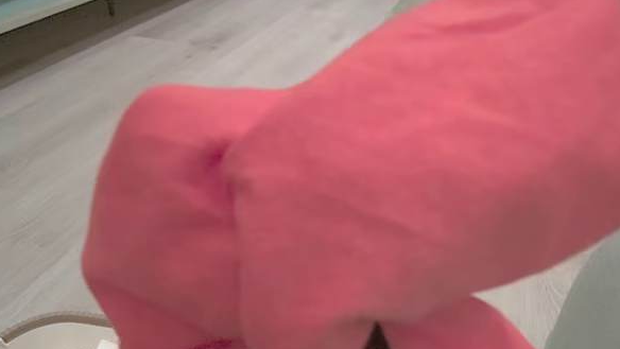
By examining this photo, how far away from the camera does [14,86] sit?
5.005ft

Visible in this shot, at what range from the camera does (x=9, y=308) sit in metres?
0.79

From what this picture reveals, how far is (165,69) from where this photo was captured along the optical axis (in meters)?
1.67

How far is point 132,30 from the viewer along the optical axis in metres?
2.00

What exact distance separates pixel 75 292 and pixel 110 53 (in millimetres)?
1145

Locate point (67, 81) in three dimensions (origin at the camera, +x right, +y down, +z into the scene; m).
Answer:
(-0.696, -0.264, 1.566)

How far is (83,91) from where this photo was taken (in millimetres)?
1500

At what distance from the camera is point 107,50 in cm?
180.7

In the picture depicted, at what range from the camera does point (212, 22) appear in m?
2.12

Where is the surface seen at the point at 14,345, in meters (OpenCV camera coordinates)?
(-0.309, 0.179, 0.543)

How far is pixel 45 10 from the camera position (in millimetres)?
1509

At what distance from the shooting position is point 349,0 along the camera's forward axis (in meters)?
2.52

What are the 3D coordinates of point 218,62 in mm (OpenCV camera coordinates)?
(-291, -351, 1739)
